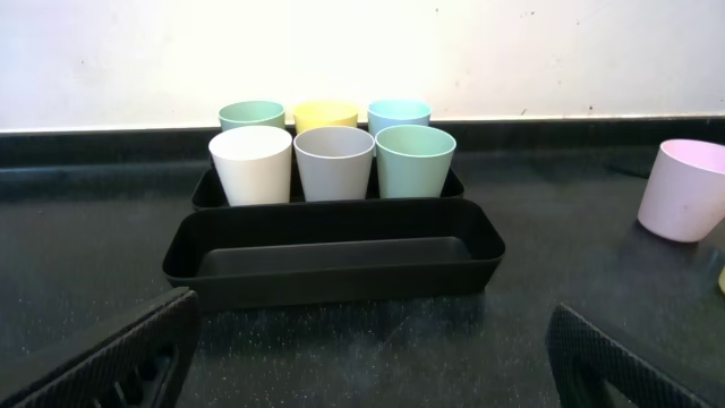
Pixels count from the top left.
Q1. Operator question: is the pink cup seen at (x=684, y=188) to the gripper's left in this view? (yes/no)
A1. no

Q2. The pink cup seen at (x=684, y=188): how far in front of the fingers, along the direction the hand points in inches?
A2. Roughly 9.9 in ahead of the tips.

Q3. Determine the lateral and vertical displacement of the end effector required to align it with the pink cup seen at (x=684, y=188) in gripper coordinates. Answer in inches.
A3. It's 11.3 in right and 2.4 in down in the gripper's frame.

